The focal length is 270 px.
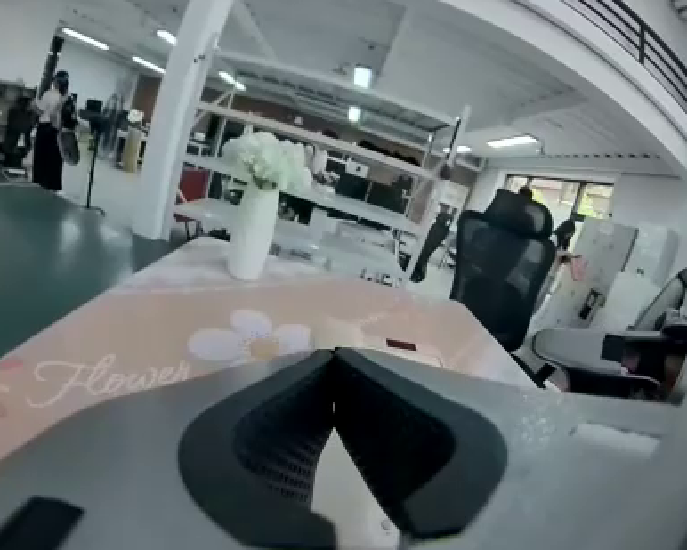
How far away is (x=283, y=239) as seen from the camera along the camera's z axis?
205.1 cm

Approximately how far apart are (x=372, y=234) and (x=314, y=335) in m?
2.272

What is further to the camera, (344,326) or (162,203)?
(162,203)

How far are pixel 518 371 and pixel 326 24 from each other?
11.637 ft

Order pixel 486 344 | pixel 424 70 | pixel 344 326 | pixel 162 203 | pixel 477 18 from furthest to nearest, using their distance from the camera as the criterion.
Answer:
1. pixel 424 70
2. pixel 162 203
3. pixel 477 18
4. pixel 486 344
5. pixel 344 326

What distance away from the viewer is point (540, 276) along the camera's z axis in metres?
1.069

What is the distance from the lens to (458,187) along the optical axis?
467.7 centimetres

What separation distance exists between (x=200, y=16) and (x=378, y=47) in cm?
217.2

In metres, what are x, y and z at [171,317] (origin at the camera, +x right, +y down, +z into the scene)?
(-0.227, 0.065, 0.328)

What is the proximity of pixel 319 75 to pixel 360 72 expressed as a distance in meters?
1.625

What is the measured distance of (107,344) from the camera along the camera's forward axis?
0.243 m

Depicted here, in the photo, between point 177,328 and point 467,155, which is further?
point 467,155

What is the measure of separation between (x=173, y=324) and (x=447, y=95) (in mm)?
4243

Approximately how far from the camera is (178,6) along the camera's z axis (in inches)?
82.25

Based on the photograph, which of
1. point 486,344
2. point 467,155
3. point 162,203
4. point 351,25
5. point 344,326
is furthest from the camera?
point 467,155

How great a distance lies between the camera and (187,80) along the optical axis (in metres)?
1.383

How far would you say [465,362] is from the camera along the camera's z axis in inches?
17.83

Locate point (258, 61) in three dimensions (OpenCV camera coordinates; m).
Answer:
(-0.605, -1.479, 1.445)

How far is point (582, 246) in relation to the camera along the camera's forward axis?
9.830 ft

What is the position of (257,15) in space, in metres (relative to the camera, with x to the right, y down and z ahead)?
(-1.100, -3.201, 2.261)

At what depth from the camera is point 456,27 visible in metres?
1.667

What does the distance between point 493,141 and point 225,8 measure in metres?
4.094

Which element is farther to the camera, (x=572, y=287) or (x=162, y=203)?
(x=572, y=287)
